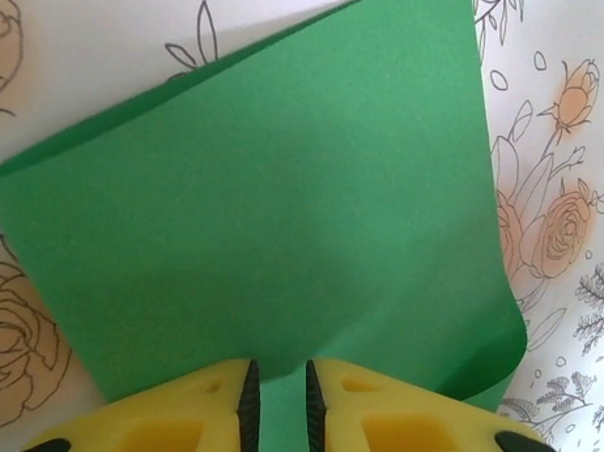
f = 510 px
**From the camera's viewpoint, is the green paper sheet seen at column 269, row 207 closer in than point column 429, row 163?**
Yes.

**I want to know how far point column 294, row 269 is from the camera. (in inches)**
3.6 inches.

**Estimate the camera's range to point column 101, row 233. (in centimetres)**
7.1 centimetres.

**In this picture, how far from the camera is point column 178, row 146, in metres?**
0.073 metres.

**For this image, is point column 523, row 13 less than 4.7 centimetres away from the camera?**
No.

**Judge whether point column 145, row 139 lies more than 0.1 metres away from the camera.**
No.

